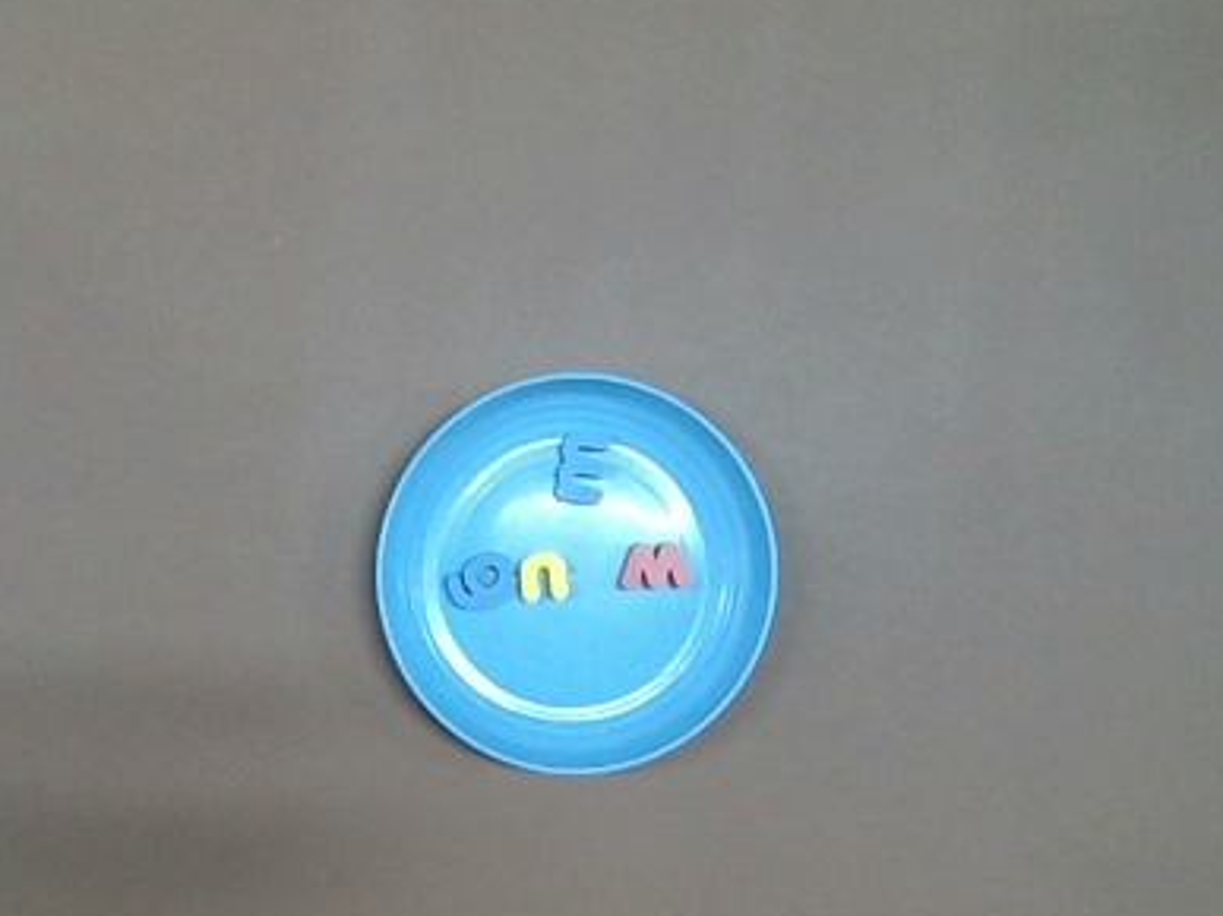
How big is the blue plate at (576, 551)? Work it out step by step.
Real size ≈ 19.7 cm
Opposite edges: (576, 374), (576, 772)
Size in pixels = 772 - 374 = 398 px
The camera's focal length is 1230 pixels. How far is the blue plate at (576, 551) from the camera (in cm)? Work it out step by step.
Depth = focal length · real size / size in pixels = 1230 · 19.7 / 398 = 60.9 cm
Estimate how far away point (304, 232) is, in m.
0.616
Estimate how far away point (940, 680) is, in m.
0.629
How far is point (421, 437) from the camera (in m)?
0.622
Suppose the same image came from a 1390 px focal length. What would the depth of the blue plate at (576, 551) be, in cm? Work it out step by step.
Depth = focal length · real size / size in pixels = 1390 · 19.7 / 398 = 68.8 cm
